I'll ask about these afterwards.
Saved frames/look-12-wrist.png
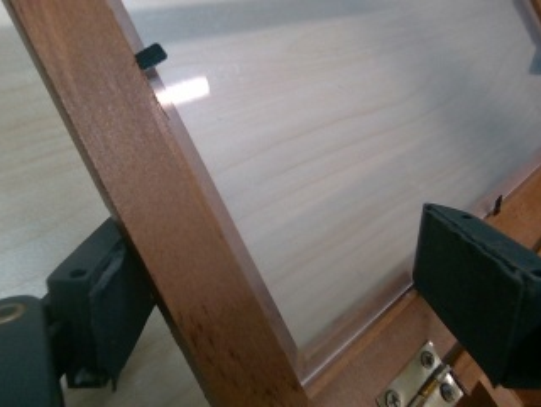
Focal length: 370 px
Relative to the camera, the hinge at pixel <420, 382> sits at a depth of 3.6 inches.
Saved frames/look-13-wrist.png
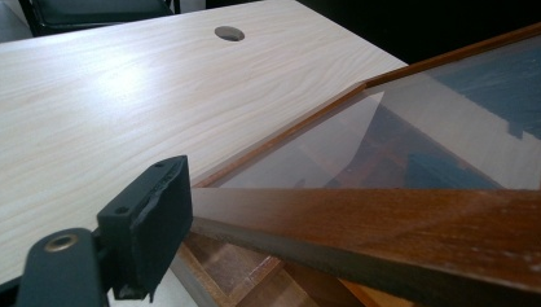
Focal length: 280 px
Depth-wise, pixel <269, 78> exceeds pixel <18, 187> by 7.0 inches.
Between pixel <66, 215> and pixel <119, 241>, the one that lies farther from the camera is pixel <66, 215>.
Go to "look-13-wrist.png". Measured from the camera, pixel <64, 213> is 8.4 inches away.
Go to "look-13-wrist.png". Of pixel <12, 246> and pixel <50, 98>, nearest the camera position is pixel <12, 246>.
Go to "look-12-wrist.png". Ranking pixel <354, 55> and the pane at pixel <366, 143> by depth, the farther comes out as pixel <354, 55>.
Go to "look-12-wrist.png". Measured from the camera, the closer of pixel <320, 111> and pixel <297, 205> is pixel <297, 205>.
